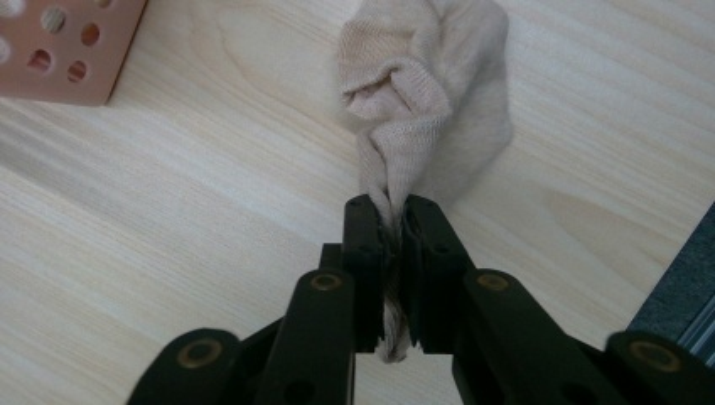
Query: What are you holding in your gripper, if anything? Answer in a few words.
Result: A beige knitted sock
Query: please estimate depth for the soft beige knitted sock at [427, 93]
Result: Close to 11.4 centimeters.
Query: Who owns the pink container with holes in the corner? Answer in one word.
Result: Unknown
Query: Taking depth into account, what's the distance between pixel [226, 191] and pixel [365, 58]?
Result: Just about 8.4 centimeters.
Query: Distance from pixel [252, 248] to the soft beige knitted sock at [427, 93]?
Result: approx 10.4 centimeters
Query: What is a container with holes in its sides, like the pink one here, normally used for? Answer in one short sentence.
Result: It is normally used for storing and organizing small items.
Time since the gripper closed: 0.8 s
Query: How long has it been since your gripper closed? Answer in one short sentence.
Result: It has been 0.8 s since my gripper closed.
